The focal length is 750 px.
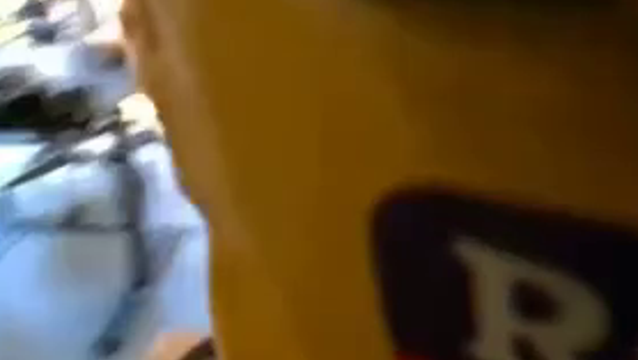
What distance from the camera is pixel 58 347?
240.2cm

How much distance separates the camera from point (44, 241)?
307.7 centimetres

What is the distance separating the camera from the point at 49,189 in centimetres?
349.0

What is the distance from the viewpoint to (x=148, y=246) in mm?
2737

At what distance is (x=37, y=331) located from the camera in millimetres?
2484

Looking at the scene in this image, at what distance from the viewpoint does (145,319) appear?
8.373ft
